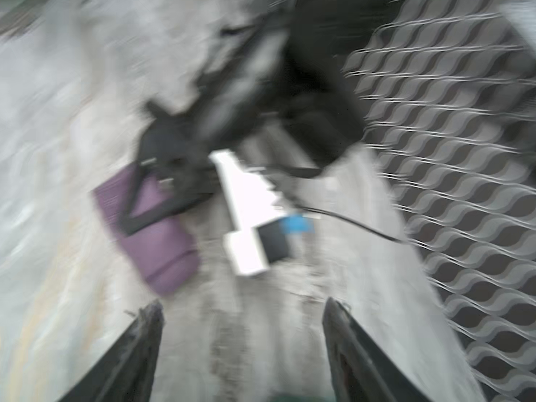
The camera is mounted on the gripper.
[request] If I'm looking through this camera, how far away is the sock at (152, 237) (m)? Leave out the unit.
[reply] 0.20
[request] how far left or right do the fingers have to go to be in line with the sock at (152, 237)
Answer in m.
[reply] left: 0.07
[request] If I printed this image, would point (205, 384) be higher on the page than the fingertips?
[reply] no
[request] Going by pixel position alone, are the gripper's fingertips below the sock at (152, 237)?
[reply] yes
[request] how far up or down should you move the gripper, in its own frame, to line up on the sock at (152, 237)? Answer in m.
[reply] down: 0.04
